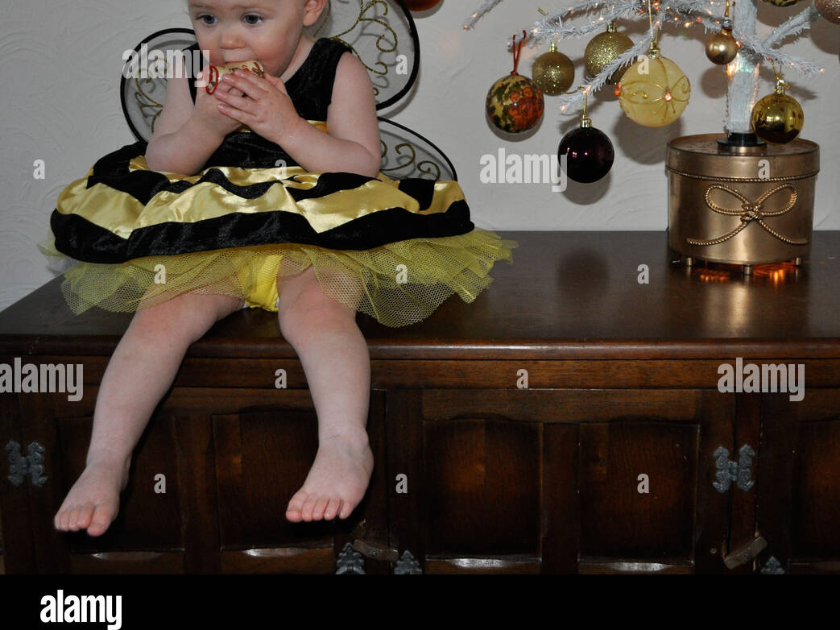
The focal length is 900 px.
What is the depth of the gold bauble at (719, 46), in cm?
123.4
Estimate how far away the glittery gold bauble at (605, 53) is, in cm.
132.4
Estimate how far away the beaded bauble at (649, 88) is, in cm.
123.6
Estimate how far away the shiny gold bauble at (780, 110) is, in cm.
124.1
